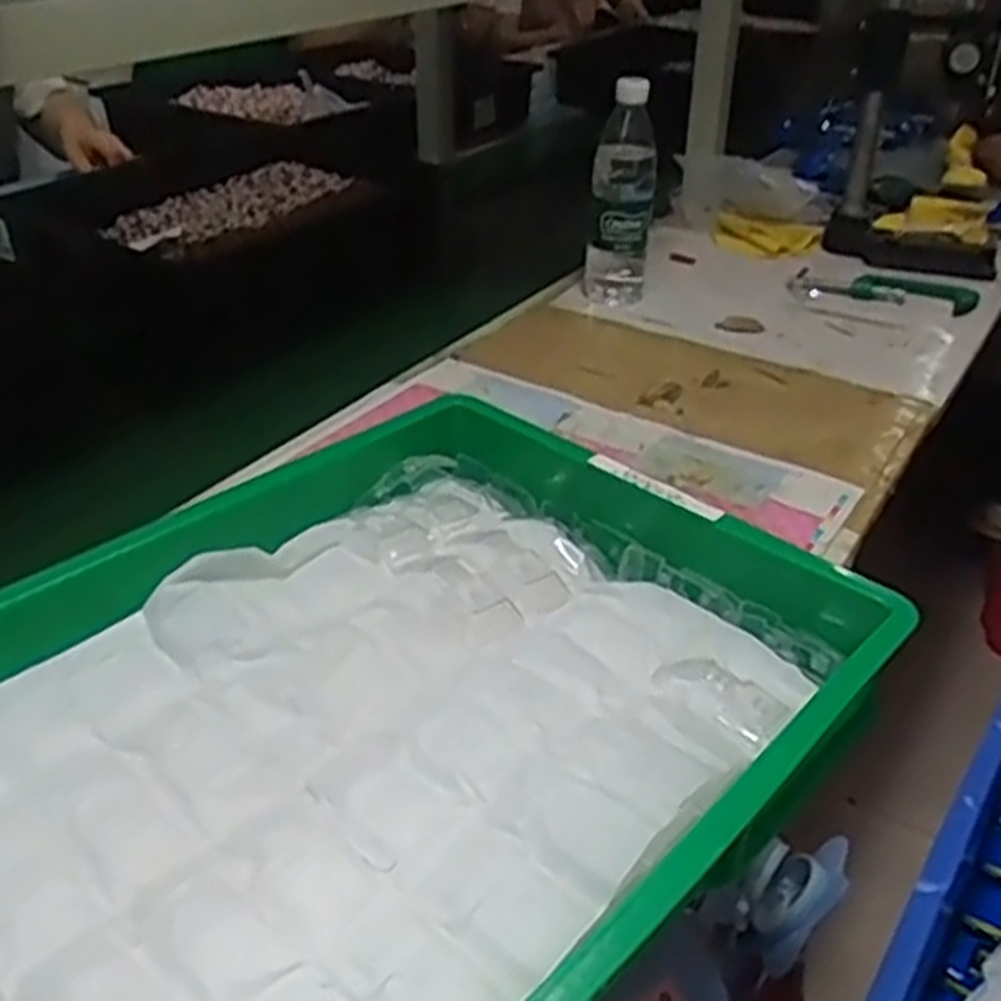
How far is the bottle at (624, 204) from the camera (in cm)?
107.9
